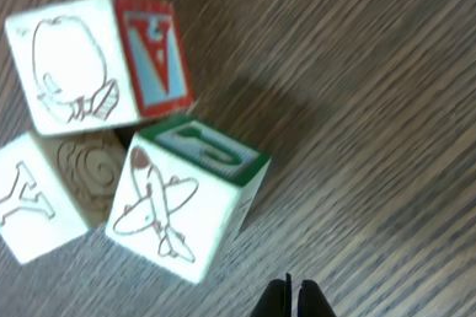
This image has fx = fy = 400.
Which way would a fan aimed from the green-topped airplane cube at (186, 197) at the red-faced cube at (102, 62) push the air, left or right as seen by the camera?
left
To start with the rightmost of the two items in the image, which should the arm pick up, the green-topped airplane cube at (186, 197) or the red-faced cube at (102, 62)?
the green-topped airplane cube
